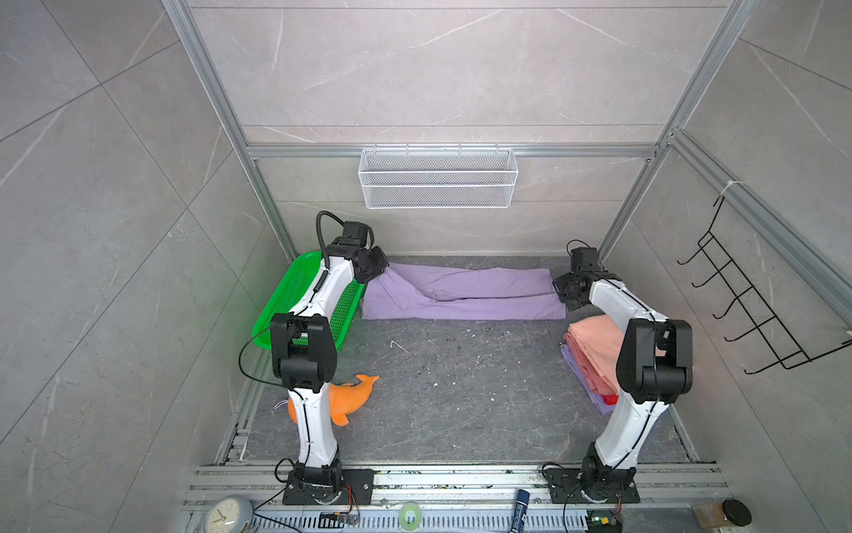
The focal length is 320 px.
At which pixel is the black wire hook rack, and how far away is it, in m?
(710, 242), 0.773 m
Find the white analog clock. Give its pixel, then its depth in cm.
(234, 514), 68.1 cm
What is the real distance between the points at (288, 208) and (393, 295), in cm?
48.4
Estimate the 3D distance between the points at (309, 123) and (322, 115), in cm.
4.6
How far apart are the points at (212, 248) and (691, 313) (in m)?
1.262
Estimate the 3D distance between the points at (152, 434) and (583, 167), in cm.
127.0
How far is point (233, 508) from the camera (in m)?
0.690
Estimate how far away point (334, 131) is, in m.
0.901
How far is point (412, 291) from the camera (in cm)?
102.0
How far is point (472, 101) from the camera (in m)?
0.843
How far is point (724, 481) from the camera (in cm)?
76.2
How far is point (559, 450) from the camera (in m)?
0.803
